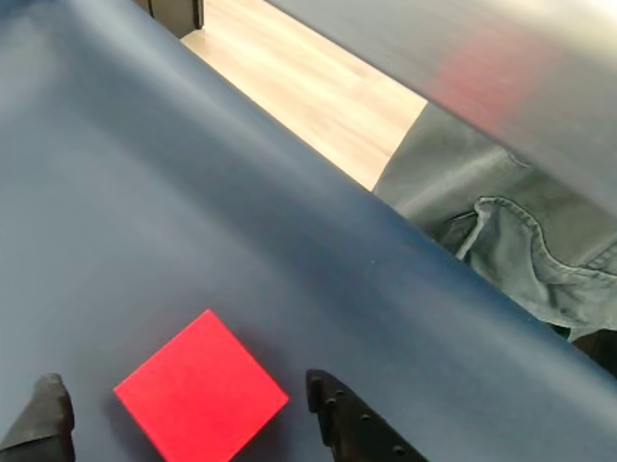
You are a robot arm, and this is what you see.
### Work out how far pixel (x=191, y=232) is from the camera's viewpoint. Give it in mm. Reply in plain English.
Pixel (x=191, y=232) sits 161mm from the camera.

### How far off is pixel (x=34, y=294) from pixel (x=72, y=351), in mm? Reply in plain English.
The direct distance between pixel (x=72, y=351) and pixel (x=34, y=294) works out to 30mm.

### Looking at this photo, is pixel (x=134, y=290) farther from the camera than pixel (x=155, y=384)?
Yes.

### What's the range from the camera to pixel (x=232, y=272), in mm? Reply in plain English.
From where the picture was taken, pixel (x=232, y=272) is about 157mm away.

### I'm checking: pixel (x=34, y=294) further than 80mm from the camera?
Yes.

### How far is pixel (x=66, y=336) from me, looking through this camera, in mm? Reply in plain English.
The depth at pixel (x=66, y=336) is 131mm.

